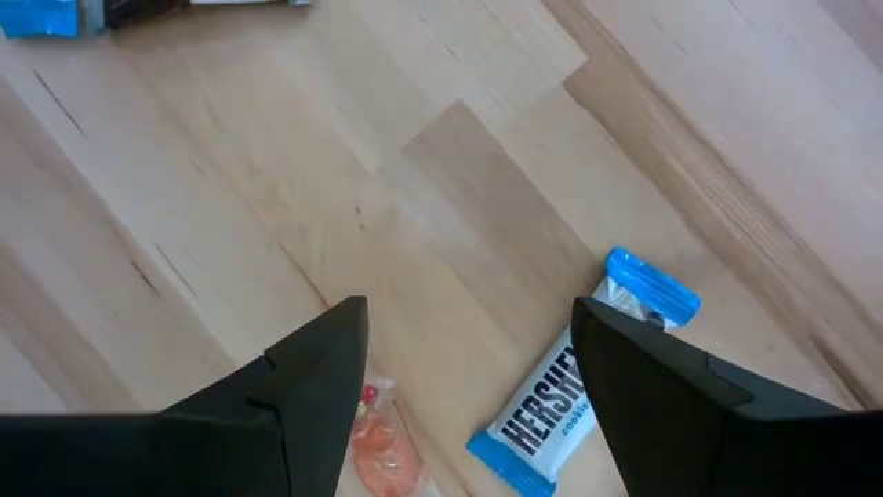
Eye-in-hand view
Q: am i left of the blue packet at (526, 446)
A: Yes
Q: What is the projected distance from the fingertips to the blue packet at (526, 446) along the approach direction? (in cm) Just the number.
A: 2.7
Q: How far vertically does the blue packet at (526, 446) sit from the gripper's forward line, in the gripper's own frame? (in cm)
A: 6.6 down
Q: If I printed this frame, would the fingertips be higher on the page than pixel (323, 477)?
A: Yes
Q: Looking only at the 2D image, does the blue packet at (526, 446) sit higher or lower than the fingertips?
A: Lower
